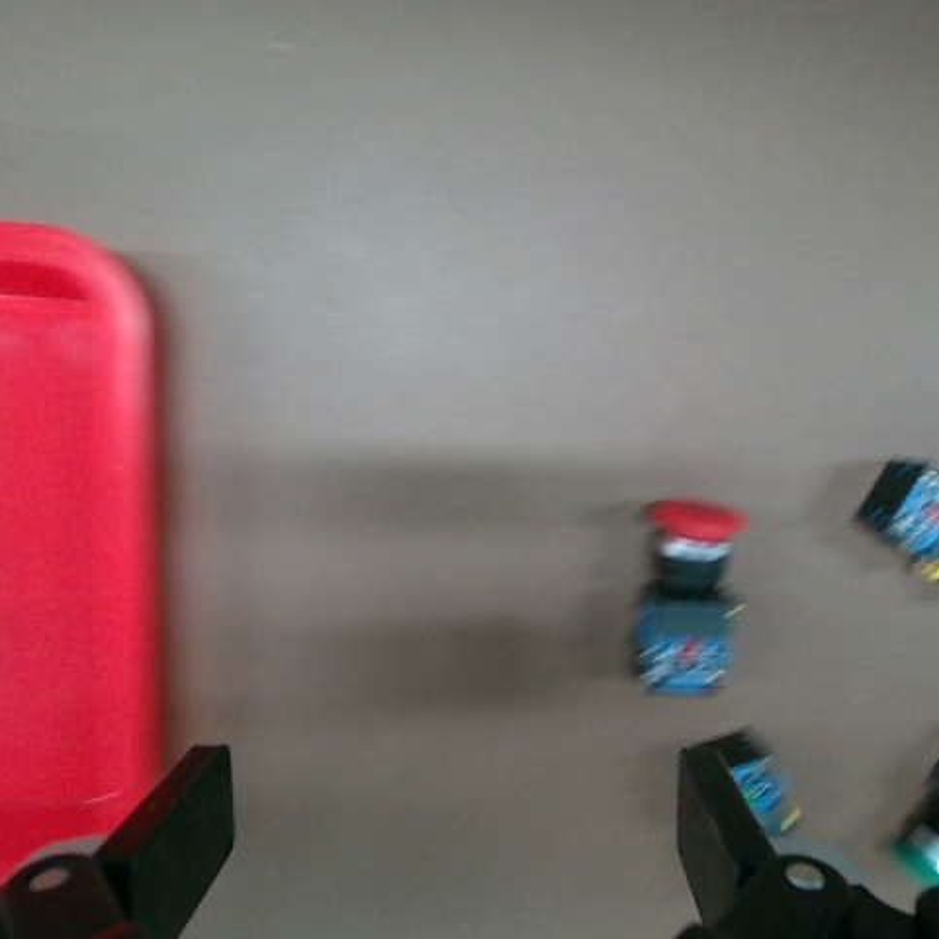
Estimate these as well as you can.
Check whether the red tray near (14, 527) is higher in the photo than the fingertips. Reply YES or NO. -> YES.
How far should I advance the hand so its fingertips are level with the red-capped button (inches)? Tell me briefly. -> Roughly 6.1 in ahead of the tips.
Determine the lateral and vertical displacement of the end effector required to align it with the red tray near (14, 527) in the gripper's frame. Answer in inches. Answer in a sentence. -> It's 7.7 in left and 1.1 in up in the gripper's frame.
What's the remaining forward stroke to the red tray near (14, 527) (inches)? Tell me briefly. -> Around 6.0 in forward.
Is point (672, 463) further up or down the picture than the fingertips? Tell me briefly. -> In the picture, point (672, 463) appears further up.
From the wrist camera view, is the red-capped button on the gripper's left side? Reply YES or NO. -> NO.
